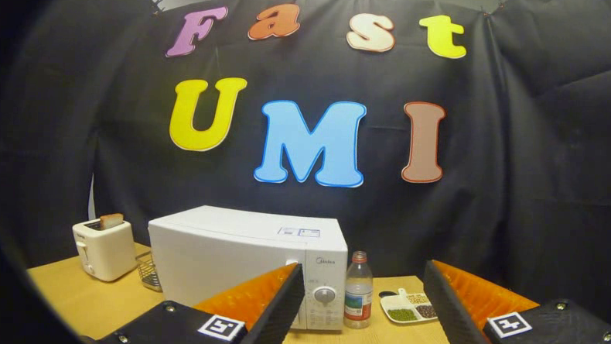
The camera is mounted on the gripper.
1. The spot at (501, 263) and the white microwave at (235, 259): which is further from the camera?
the spot at (501, 263)
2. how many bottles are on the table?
just one
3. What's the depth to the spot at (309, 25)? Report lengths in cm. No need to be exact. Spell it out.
eighty-five centimetres
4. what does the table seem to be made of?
wood, or something wood-look
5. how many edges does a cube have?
twelve
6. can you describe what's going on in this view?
a pair of black and orange gripper fingers reaches in from the bottom, in front of a wooden-looking table with some kitchen items on it. there's a boxy white appliance with a dial in the middle, a toaster on the left, and a bottle and a divided tray on the right. behind it all hangs a dark backdrop with big colorful letters.
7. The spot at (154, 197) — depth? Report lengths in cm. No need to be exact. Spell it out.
eighty-six centimetres
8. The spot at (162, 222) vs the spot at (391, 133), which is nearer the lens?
the spot at (162, 222)
